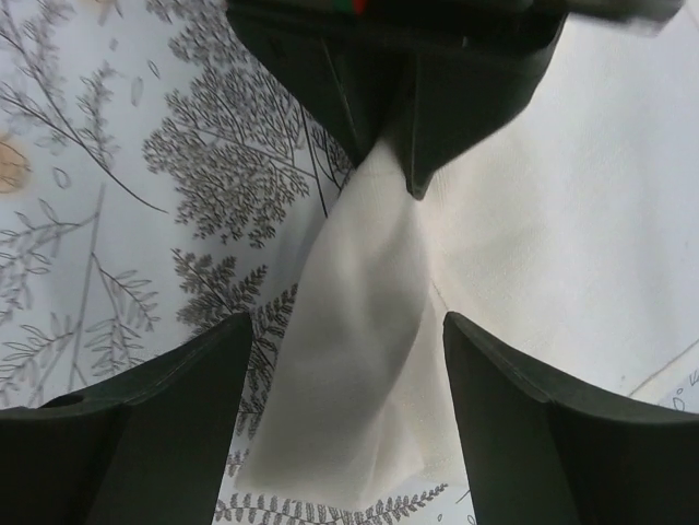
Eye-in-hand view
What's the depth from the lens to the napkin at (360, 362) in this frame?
0.153 m

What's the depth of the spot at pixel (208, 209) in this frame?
0.153 m

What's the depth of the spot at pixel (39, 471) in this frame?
0.053 m

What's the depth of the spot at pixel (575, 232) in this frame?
0.177 m

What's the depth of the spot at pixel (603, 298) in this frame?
0.183 m

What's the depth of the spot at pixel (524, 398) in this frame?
0.079 m

